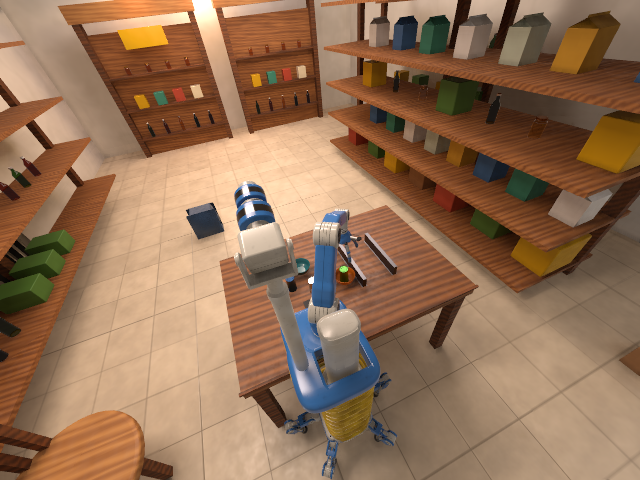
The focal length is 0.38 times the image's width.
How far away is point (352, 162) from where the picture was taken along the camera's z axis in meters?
4.613

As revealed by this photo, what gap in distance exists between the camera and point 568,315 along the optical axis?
7.197ft

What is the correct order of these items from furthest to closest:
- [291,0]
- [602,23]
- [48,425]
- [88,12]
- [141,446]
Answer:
[291,0] → [88,12] → [48,425] → [602,23] → [141,446]

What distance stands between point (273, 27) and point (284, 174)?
127.95 inches

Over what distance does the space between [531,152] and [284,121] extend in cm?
558.4

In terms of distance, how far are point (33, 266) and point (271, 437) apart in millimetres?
2692

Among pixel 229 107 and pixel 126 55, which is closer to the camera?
pixel 126 55

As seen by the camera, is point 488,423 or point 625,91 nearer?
point 625,91

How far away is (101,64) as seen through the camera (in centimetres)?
457.7

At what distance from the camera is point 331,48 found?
380.3cm

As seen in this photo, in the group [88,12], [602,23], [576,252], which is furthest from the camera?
[88,12]

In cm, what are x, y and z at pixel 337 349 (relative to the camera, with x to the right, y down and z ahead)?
(5.8, 36.3, 85.6)

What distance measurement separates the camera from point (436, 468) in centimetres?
157.0

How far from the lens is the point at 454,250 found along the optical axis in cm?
285.2

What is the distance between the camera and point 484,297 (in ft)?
7.849

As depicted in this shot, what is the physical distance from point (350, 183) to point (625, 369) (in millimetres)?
3356

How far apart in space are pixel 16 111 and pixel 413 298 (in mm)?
4717

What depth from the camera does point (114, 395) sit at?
2055 millimetres

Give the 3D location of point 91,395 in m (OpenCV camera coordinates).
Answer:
(-1.831, 1.246, 2.071)

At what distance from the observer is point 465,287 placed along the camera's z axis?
155.9cm

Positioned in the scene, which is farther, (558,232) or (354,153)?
(354,153)

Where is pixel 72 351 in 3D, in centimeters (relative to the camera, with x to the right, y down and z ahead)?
(-227.3, 102.4, 237.4)

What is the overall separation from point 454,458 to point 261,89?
6.686m
